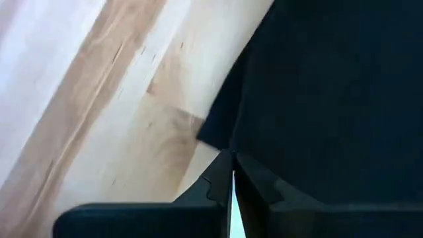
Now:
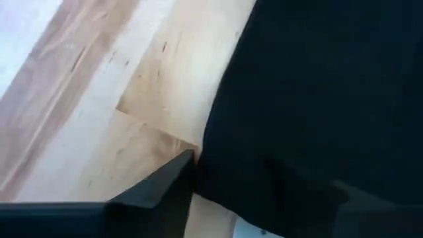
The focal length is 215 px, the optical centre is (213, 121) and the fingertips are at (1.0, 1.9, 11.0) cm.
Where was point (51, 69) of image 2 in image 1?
[97, 59]
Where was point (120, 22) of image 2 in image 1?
[148, 23]
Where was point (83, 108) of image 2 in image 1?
[122, 90]
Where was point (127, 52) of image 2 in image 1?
[154, 47]
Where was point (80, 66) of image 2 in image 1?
[119, 57]
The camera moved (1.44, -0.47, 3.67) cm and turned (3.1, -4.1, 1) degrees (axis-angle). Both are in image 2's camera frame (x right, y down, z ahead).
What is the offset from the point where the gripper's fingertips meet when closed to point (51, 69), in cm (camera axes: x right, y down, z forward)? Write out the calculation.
In image 1: (97, 59)
Lens distortion: small
Without the rotation = (97, 59) rotated by (-3.1, 4.1, -1) degrees = (117, 75)
Disparity in x = 117 - 51 = 66 px
Pixels from centre = 117 - 213 = -96 px
Depth = (focal length * move right - pixels from centre * move ahead) / disparity = (215 * 1.44 - (-96) * 3.67) / 66 = (309.6 - (-352.32)) / 66 = 661.92 / 66 = 10.0 cm
Right of the camera ~ -7.7 cm
Down from the camera ~ -2.5 cm
From the fingertips = (right, down, depth) - fingertips = (-7.7, -2.5, 10.0) - (1.0, 1.9, 11.0) = (-8.7, -4.4, -1.0) cm
Would closing now pinch that exact spot? no
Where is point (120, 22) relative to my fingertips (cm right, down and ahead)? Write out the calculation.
In image 1: (148, 23)
Lens distortion: small
Without the rotation = (148, 23) rotated by (-3.1, 4.1, -1) degrees = (164, 39)
Disparity in x = 164 - 120 = 44 px
Pixels from centre = 164 - 213 = -49 px
Depth = (focal length * move right - pixels from centre * move ahead) / disparity = (215 * 1.44 - (-49) * 3.67) / 44 = (309.6 - (-179.83)) / 44 = 489.43 / 44 = 11.1 cm
Right of the camera = (x - centre x) * depth / focal length = (120 - 213) * 11.1 / 215 = -4.8 cm
Down from the camera = (y - centre y) * depth / focal length = (22 - 121) * 11.1 / 215 = -5.1 cm
From the fingertips = (right, down, depth) - fingertips = (-4.8, -5.1, 11.1) - (1.0, 1.9, 11.0) = (-5.8, -7.0, 0.1) cm
Would closing now pinch that exact spot? no
